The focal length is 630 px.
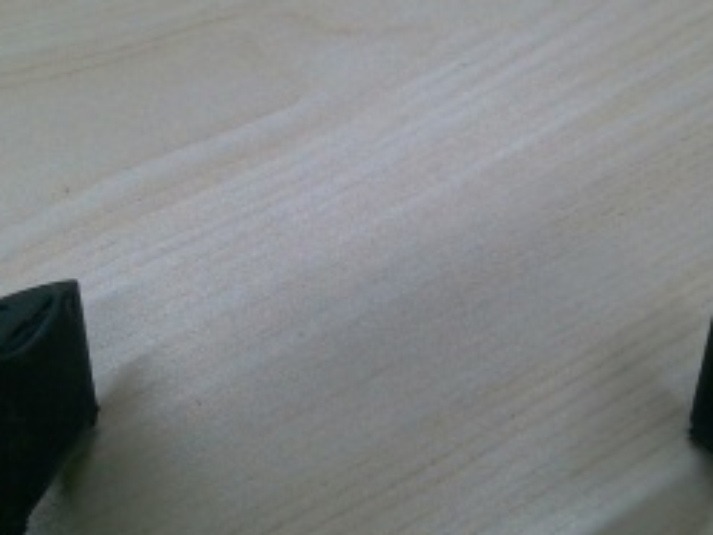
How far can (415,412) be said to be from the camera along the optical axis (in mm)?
101

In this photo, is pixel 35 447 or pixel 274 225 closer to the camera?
pixel 35 447

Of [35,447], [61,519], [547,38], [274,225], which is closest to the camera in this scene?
[35,447]

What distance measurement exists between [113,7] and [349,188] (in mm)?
70

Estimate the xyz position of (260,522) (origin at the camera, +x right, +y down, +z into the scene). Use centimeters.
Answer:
(-1.5, 3.9, 9.3)

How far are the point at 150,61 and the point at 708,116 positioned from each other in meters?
0.115

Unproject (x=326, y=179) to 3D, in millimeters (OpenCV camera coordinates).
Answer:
(-6, -17, 119)

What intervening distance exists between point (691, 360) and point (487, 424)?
37mm

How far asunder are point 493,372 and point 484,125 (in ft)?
0.166

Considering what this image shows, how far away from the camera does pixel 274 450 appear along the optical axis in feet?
0.321

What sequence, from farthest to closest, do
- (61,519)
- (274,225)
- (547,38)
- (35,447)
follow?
(547,38)
(274,225)
(61,519)
(35,447)

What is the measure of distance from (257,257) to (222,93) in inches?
1.50

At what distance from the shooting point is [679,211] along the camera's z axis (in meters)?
0.117

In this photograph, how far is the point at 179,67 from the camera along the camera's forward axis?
130mm

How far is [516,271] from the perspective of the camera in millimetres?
112

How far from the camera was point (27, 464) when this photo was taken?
70mm

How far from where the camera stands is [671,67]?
0.436 feet

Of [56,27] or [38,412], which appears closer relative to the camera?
[38,412]

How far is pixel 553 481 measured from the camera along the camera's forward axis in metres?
0.097

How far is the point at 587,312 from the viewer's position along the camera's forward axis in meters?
0.109

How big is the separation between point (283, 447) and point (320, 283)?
2.9cm

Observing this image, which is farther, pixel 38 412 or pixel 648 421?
pixel 648 421

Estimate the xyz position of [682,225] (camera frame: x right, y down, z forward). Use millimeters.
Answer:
(60, -8, 116)
